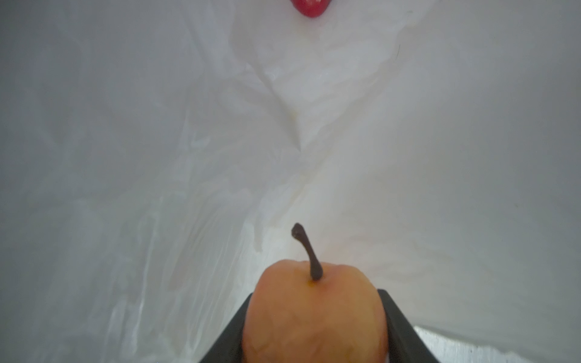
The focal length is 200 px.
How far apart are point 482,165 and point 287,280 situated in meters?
0.138

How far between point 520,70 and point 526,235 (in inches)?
3.65

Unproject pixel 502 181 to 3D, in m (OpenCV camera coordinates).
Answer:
(0.121, -0.004, 0.124)

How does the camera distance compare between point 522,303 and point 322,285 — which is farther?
point 522,303

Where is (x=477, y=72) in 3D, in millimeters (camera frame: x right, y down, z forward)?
(112, -71, 132)

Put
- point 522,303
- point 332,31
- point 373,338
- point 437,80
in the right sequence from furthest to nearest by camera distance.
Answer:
point 332,31, point 437,80, point 522,303, point 373,338

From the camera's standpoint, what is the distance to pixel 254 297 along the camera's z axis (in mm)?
78

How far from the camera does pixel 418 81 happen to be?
0.148 meters

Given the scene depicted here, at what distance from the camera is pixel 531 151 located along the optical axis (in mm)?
118

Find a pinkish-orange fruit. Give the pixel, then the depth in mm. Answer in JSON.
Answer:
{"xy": [314, 324], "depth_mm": 66}

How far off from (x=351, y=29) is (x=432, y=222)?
0.159 metres

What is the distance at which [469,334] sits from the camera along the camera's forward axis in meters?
0.129

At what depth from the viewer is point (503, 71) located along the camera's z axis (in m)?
0.126

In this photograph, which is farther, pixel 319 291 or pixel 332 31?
pixel 332 31

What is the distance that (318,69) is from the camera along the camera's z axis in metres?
0.183

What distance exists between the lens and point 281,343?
65mm

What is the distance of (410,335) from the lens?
2.64 inches

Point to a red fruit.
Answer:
(309, 5)

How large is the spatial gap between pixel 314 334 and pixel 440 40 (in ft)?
0.609
